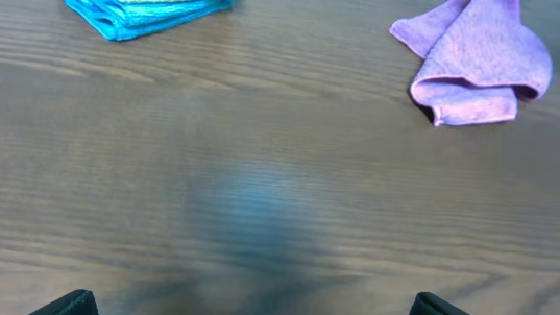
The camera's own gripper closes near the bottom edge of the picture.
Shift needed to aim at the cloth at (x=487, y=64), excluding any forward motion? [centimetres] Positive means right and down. (26.4, -3.3)
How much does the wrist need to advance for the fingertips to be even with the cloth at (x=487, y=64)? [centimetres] 32.5
